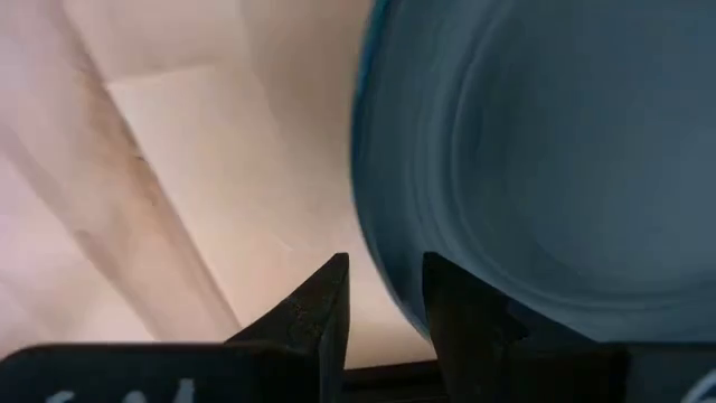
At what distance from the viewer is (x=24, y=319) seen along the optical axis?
17.1cm

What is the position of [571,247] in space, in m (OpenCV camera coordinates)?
(0.080, 0.016, 0.133)

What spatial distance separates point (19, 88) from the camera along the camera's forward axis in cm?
10.9

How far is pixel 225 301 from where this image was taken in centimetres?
16.4

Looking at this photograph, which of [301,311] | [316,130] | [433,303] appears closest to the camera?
[301,311]

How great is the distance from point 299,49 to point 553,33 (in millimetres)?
70

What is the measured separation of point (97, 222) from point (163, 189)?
3.3 centimetres

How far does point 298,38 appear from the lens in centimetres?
10.1

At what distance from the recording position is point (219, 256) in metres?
0.149

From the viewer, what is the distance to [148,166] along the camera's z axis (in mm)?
124

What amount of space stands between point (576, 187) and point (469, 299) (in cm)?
7.4

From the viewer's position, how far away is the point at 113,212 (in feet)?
0.444

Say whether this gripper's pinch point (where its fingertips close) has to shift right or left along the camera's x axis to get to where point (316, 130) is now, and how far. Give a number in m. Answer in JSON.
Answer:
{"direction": "left", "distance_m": 0.023}

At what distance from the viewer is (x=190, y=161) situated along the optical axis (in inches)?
4.86

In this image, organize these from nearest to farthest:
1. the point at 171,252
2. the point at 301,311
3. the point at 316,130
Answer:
the point at 301,311 → the point at 316,130 → the point at 171,252

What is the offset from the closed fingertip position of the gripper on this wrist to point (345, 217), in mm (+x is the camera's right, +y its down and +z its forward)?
(-14, -14, 28)

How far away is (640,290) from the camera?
0.140 meters

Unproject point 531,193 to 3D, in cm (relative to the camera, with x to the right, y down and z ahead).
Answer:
(6.0, -0.4, 12.3)

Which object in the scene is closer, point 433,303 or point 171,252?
point 433,303

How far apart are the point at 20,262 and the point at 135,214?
0.061m

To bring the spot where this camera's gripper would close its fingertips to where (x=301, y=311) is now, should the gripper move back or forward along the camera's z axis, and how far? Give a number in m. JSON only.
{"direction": "back", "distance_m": 0.041}

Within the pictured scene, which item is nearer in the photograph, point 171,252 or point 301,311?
point 301,311

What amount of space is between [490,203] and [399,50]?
0.060 metres

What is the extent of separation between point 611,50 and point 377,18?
0.065 metres

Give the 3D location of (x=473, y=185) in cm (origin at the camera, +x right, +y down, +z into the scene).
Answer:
(4.0, -0.7, 12.1)

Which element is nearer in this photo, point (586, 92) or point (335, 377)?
point (335, 377)

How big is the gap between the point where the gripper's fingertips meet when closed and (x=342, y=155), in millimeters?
40
